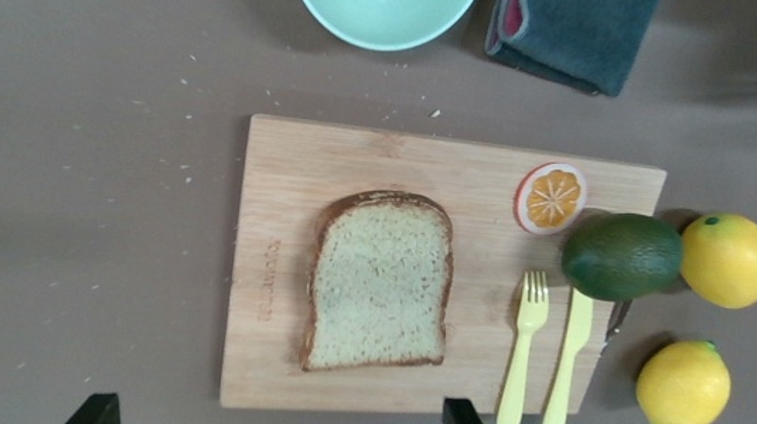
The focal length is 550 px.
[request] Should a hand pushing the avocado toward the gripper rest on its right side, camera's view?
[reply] yes
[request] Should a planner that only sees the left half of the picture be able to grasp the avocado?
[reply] no
